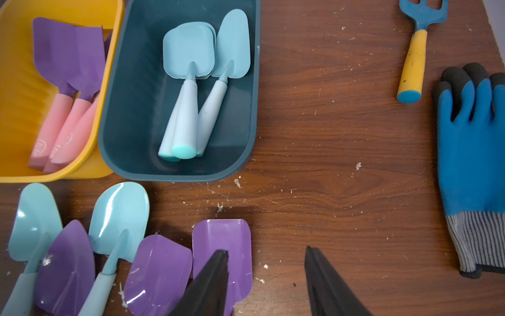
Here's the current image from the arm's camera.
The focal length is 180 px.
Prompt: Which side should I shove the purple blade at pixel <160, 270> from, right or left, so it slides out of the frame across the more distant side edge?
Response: Left.

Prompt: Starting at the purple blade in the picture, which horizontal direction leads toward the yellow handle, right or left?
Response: Right.

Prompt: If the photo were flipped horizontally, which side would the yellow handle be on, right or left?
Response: Left.

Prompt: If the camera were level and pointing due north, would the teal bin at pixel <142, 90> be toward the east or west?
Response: West.

